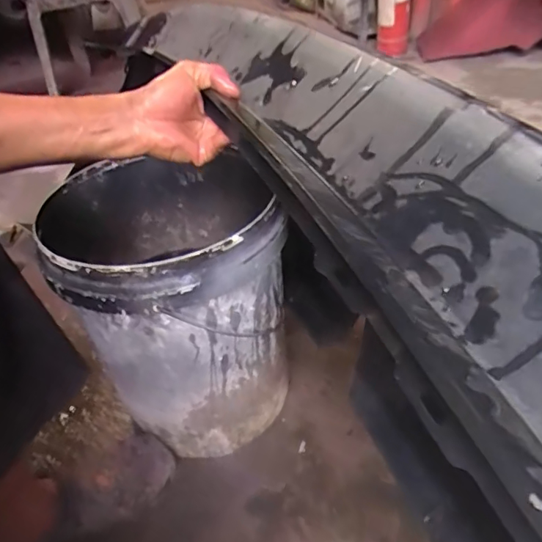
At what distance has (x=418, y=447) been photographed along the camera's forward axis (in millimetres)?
491

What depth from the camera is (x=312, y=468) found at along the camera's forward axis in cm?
70.2

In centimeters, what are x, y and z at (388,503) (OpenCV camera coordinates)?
(15.2, 30.1, 64.8)

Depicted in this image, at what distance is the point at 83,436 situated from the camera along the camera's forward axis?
782 mm

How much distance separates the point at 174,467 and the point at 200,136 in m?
0.461

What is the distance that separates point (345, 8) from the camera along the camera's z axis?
101.17 inches

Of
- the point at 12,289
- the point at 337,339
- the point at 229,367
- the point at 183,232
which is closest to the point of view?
the point at 12,289

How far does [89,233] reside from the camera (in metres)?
0.682

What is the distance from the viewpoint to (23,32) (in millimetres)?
2031

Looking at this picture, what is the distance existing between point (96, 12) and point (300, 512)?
2571mm

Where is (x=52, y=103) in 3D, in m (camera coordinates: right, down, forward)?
(-0.195, -0.150, 0.442)

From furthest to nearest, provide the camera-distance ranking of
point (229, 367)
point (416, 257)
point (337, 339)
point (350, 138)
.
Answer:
point (337, 339)
point (229, 367)
point (350, 138)
point (416, 257)

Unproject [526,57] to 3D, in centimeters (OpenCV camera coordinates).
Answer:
(100.4, -83.8, 196.6)

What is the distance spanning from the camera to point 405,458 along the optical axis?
0.515m

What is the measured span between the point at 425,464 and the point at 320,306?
0.835ft

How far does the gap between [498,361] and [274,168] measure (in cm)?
19.7

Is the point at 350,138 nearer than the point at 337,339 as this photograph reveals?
Yes

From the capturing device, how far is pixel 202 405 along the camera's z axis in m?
0.652

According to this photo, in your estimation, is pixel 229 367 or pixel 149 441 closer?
pixel 229 367

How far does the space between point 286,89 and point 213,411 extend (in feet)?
1.389

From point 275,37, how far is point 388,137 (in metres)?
0.253

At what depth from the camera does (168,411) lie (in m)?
0.665

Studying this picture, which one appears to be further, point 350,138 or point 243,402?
point 243,402
